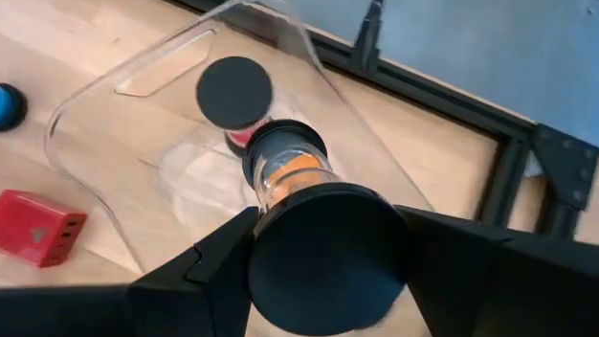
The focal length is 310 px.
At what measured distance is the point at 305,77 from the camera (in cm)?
30.0

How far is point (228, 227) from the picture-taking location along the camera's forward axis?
8.7cm

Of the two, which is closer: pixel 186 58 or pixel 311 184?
pixel 311 184

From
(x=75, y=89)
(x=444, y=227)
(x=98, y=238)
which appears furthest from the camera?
(x=75, y=89)

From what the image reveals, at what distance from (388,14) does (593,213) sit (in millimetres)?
268

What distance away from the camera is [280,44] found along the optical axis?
0.989 feet

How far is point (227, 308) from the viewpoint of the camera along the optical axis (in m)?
0.070

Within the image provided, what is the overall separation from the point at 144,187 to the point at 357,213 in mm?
246

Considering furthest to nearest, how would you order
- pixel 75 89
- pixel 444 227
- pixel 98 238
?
pixel 75 89 → pixel 98 238 → pixel 444 227

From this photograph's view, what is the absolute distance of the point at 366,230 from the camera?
0.278 feet

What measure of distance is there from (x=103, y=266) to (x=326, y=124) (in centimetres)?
23.0

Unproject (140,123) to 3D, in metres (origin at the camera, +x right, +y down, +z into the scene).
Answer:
(-0.147, -0.041, 0.286)

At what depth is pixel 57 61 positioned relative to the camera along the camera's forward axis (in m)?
0.294

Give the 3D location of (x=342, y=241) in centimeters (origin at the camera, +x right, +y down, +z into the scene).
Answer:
(1.2, 2.0, 8.5)

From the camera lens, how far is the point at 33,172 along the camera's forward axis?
0.275 metres

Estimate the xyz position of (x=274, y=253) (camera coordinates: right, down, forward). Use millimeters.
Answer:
(-7, 22, 82)

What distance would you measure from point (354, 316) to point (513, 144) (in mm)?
262

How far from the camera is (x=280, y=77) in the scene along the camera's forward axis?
0.978 ft

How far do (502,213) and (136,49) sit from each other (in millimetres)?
366

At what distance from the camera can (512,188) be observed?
10.53 inches

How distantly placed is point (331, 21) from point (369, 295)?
0.281 meters

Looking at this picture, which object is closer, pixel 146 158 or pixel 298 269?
pixel 298 269
